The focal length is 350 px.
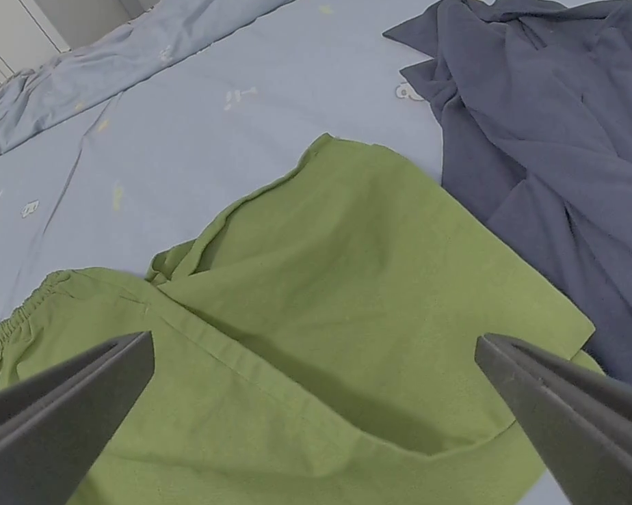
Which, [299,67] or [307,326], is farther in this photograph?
[299,67]

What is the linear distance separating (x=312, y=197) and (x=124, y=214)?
0.24m

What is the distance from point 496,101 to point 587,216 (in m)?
0.12

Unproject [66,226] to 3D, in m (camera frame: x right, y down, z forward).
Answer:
(-0.324, -0.020, 0.405)

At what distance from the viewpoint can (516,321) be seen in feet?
0.57

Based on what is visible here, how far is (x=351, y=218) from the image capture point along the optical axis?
22.9 cm

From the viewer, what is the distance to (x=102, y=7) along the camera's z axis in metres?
1.12

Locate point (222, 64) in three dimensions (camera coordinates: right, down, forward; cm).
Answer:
(-14.7, -28.6, 48.5)

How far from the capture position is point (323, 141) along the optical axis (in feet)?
0.99

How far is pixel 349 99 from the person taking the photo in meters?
0.34

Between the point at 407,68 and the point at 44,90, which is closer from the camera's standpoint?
the point at 407,68

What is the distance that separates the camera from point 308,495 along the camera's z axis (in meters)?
0.18

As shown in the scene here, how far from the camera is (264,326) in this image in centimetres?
23.4

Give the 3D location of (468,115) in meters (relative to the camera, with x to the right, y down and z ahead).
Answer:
(0.129, -0.109, 0.265)

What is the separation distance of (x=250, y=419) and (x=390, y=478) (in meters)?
0.08

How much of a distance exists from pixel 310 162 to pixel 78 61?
0.74 metres

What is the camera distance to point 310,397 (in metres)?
0.19

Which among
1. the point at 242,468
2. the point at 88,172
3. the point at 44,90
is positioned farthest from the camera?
the point at 44,90

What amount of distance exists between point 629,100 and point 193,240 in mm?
370

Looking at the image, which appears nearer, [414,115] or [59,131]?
[414,115]

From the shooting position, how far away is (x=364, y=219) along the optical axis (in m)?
0.23

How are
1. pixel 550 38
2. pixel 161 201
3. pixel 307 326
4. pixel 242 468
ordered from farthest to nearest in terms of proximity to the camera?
pixel 161 201 → pixel 550 38 → pixel 307 326 → pixel 242 468

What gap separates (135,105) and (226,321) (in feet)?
1.56
